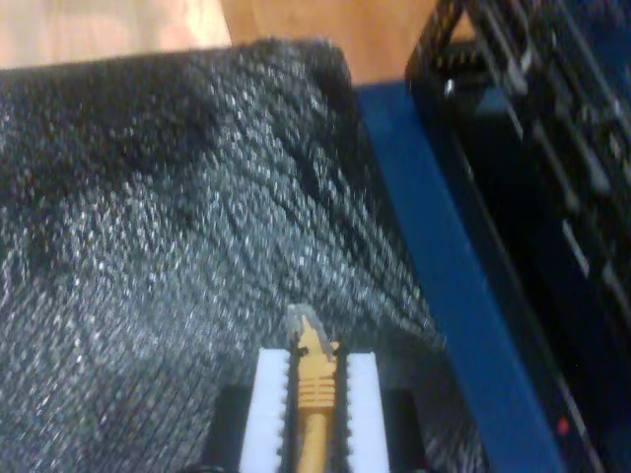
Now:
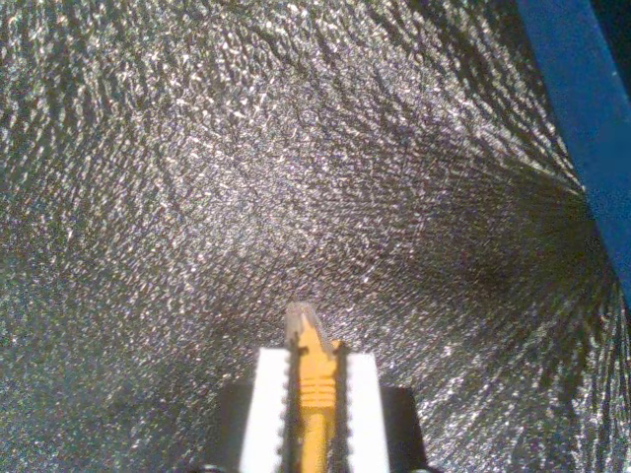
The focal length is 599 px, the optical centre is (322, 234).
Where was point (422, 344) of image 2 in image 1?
out of view
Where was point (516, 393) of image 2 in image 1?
out of view
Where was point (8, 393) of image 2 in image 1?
out of view
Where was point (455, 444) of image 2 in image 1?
out of view
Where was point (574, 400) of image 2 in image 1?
out of view
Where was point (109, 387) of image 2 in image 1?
out of view
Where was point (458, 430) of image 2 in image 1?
out of view
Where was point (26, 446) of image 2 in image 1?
out of view
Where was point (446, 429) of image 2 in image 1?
out of view
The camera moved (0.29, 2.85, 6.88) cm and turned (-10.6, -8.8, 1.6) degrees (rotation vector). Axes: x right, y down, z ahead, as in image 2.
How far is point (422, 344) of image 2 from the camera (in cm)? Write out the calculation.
Same point in image 1: out of view, so can't triangulate
Estimated depth ≈ 36.1 cm
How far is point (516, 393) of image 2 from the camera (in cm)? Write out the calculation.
Same point in image 1: out of view, so can't triangulate
Estimated depth ≈ 35.6 cm
